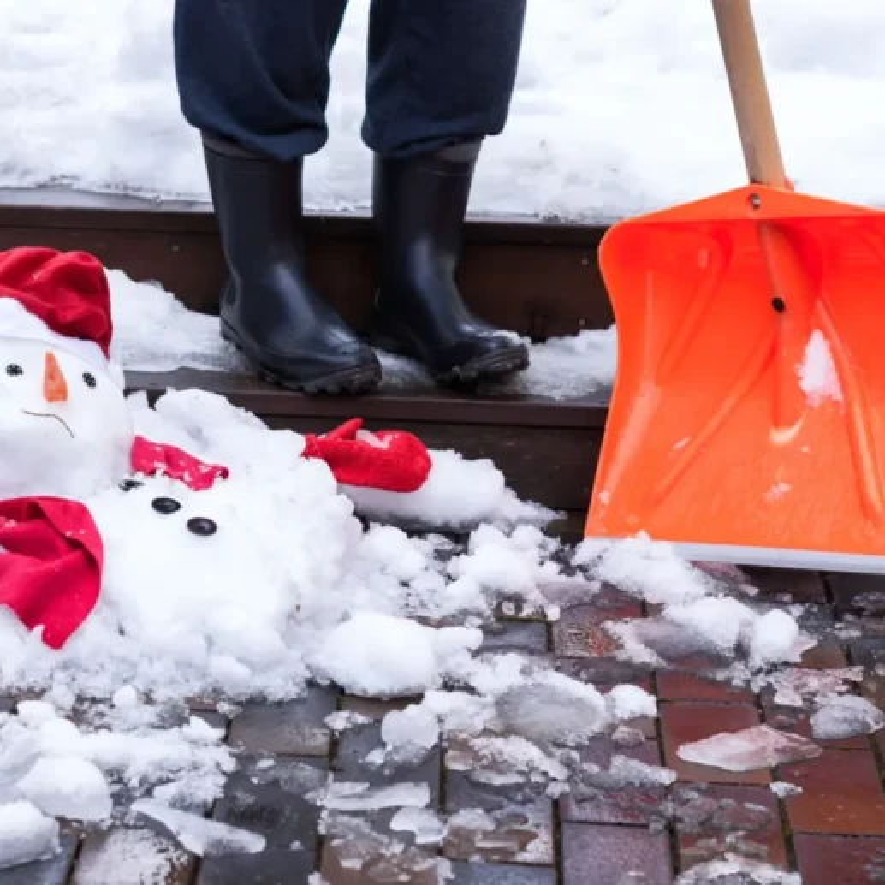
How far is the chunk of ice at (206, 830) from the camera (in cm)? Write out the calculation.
Edge pixels: (130, 808), (262, 851)
Actual span ≈ 14.2 cm
Span in pixels = √((262 - 130)² + (851 - 808)²) = 139 px
Focal length ≈ 3490 px
Depth = focal length · actual span / span in pixels = 3490 · 14.2 / 139 = 356.5 cm
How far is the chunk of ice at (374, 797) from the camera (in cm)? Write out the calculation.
Edge pixels: (323, 796), (430, 796)
Actual span ≈ 11.2 cm
Span in pixels = 430 - 323 = 107 px
Depth = focal length · actual span / span in pixels = 3490 · 11.2 / 107 = 365.3 cm
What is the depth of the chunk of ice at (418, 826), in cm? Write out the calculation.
Edge pixels: (396, 812), (443, 837)
Actual span ≈ 5.5 cm
Span in pixels = √((443 - 396)² + (837 - 812)²) = 53 px
Depth = focal length · actual span / span in pixels = 3490 · 5.5 / 53 = 362.2 cm
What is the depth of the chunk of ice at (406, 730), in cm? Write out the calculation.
Edge pixels: (410, 704), (410, 763)
Actual span ≈ 6.3 cm
Span in pixels = 763 - 704 = 59 px
Depth = focal length · actual span / span in pixels = 3490 · 6.3 / 59 = 372.7 cm
